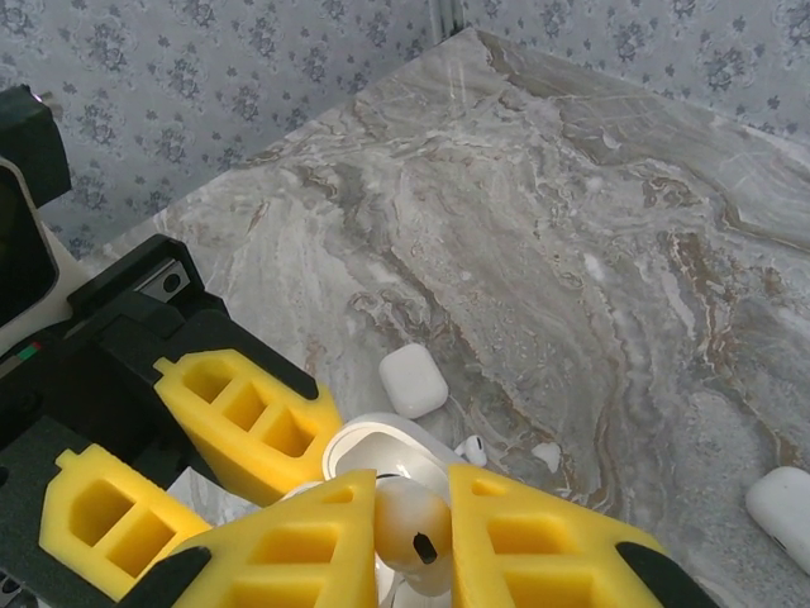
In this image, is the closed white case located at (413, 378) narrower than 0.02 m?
nope
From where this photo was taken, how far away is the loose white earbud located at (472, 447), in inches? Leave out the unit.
13.8
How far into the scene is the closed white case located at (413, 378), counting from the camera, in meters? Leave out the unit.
0.386
